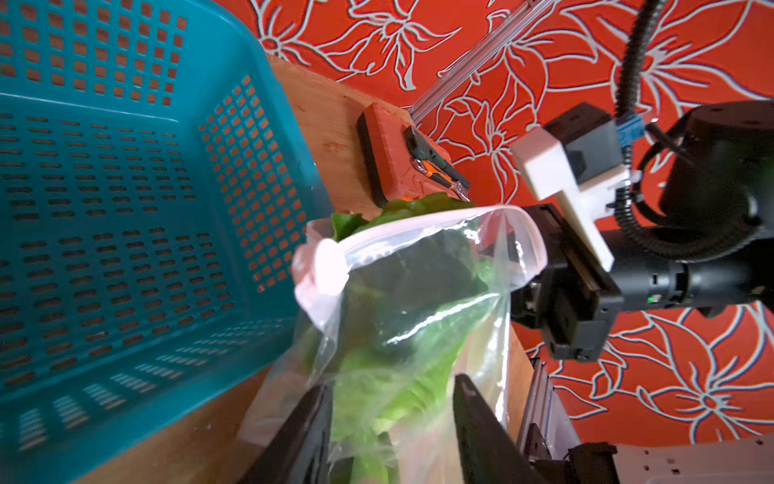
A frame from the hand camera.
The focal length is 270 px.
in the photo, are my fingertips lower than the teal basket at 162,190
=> yes
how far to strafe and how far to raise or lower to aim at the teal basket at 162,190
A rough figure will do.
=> 20cm to the left, then 1cm up
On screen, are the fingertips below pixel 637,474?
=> no
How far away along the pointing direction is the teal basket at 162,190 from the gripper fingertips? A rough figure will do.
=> 16cm
